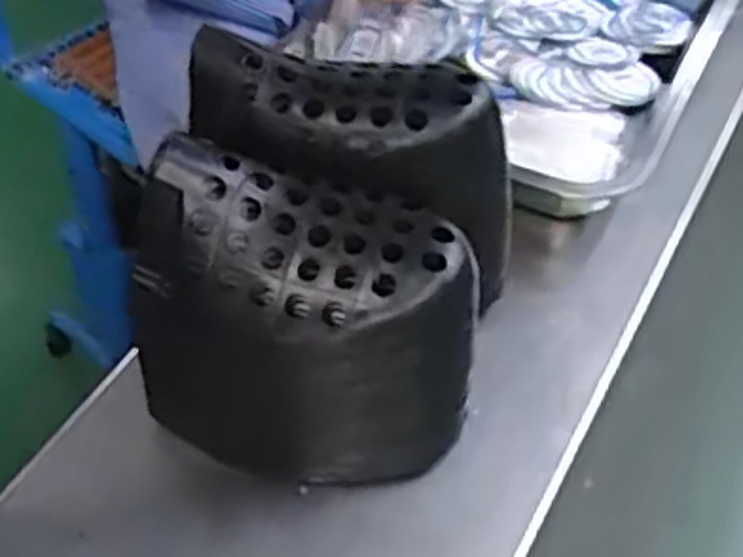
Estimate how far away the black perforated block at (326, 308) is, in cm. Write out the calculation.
Endpoints: (299, 176), (301, 485)
True size ≈ 14.9 cm
Size in the image = √((301 − 299)² + (485 − 176)²) = 309 px
Focal length ≈ 1060 px
Distance from the camera = focal length × true size ÷ size in the image = 1060 × 14.9 ÷ 309 = 51.1 cm
